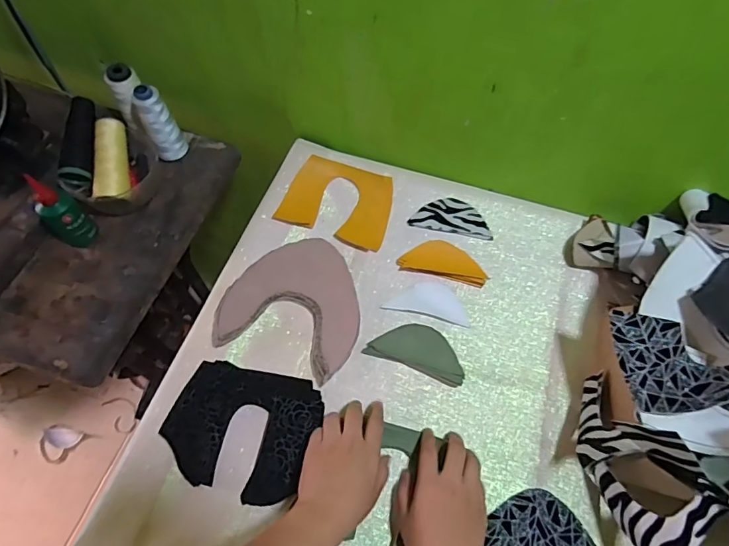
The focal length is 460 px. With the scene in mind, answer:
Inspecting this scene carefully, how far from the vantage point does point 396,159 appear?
0.684m

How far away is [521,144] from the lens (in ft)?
1.926

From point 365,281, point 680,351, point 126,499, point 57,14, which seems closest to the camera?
point 680,351

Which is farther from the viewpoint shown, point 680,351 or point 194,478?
point 194,478

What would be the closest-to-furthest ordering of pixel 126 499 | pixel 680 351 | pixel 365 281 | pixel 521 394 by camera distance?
1. pixel 680 351
2. pixel 126 499
3. pixel 521 394
4. pixel 365 281

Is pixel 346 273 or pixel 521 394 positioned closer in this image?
pixel 521 394

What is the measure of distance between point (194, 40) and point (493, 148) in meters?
0.428

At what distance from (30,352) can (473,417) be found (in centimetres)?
52.6

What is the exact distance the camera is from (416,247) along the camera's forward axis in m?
0.619

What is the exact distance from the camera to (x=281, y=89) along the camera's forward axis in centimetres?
64.8

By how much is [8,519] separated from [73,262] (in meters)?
0.890

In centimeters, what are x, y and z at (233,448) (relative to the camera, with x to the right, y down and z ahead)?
(-14.2, 19.2, 51.1)

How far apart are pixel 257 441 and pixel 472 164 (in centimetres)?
45.6

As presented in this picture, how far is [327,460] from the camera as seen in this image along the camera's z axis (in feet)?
1.428

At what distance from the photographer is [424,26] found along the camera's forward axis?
50.0cm

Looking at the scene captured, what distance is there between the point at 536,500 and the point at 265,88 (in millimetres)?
616

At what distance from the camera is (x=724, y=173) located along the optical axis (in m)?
0.525

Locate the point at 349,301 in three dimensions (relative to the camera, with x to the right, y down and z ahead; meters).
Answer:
(-0.018, 0.036, 0.588)

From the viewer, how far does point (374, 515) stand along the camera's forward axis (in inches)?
18.73

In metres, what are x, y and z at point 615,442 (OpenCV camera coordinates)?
(0.226, 0.153, 0.405)

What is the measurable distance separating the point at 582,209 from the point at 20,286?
0.748 m

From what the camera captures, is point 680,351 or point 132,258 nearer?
point 680,351

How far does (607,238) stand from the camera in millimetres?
579
